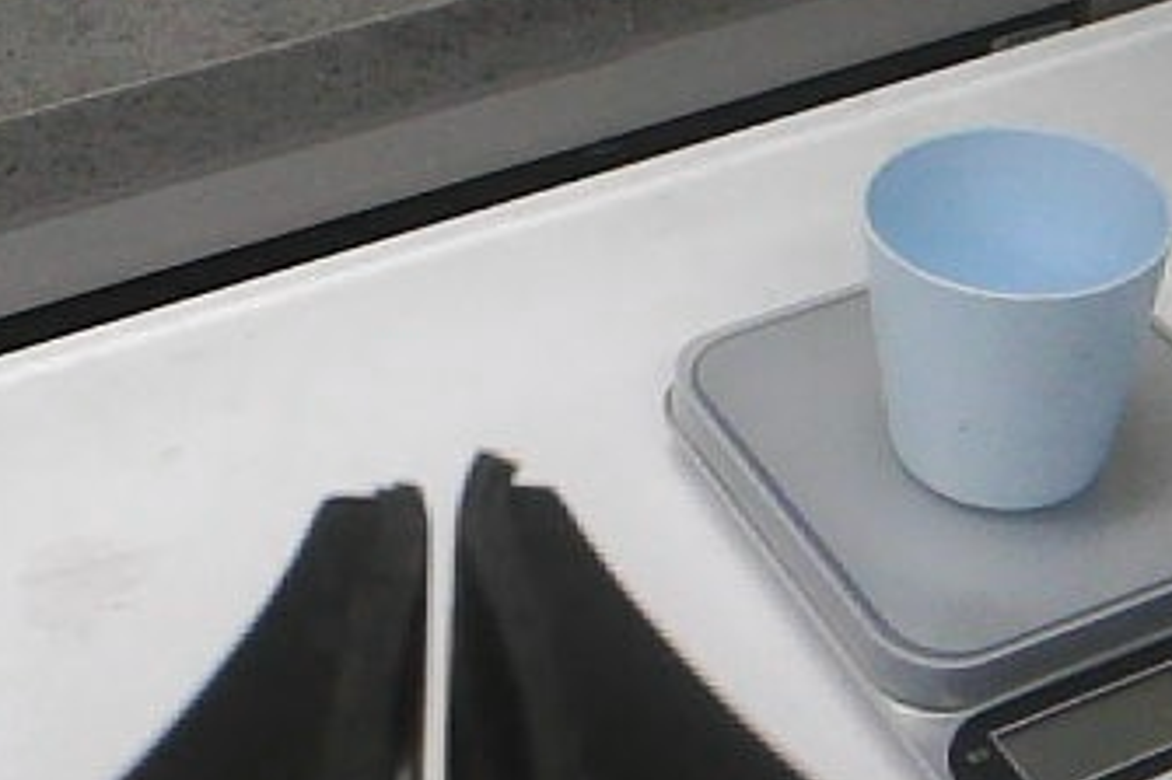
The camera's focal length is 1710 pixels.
### Compute the real length of the cup at pixel (1023, 246). Report lengths in cm. Return JSON.
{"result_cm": 10}

### Please tell me the depth of the scale at pixel (1163, 676) as seen from the camera. Report lengths in cm. Return JSON.
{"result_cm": 43}

### What's the camera's distance to the cup at pixel (1023, 246) in cm? Return JSON.
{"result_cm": 47}

